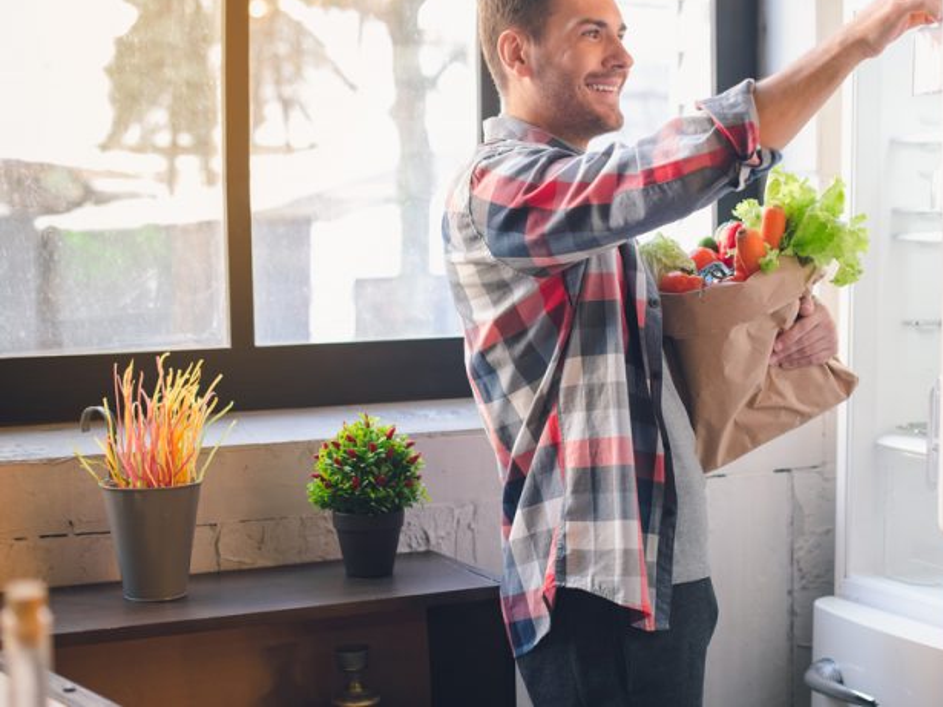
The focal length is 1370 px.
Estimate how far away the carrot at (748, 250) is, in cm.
190.3
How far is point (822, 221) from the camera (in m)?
1.957
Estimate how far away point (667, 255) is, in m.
1.964
